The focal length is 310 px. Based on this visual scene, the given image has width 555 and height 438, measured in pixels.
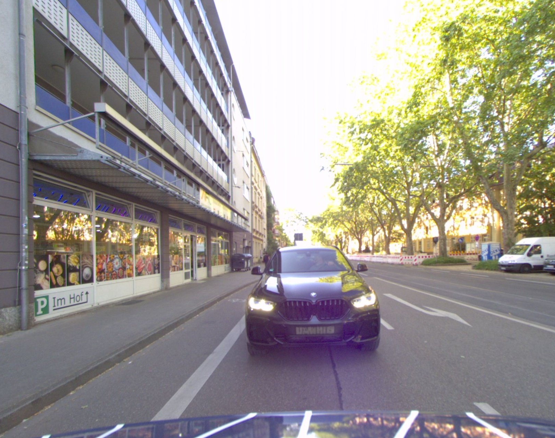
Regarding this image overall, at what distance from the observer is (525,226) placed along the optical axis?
28787 millimetres

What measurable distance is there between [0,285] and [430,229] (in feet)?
217

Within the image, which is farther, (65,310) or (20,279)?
(65,310)

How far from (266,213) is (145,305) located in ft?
151

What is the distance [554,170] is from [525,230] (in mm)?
5924

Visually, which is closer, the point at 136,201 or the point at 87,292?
the point at 87,292

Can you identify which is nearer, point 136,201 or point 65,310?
point 65,310

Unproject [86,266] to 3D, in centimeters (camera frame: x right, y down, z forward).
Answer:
(-458, 121, 813)

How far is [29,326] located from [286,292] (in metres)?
5.13

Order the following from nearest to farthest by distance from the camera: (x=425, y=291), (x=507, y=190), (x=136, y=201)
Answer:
(x=136, y=201) → (x=425, y=291) → (x=507, y=190)

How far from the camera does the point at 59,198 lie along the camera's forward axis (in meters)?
8.97

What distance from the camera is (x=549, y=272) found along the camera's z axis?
16181mm

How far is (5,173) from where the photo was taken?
6068 mm

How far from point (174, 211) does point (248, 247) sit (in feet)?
77.5

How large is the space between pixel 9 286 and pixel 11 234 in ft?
2.95

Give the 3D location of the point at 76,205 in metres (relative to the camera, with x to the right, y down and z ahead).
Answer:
(-5.29, -0.28, 9.16)

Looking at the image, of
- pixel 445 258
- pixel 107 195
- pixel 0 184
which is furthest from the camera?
pixel 445 258

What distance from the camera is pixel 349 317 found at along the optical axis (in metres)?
3.90

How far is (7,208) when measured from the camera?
603 cm

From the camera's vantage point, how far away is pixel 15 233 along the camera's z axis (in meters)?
6.03

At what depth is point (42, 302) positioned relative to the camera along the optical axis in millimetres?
6700

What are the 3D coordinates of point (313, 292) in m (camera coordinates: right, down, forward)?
(0.56, 1.08, 4.47)

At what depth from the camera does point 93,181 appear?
7568 millimetres
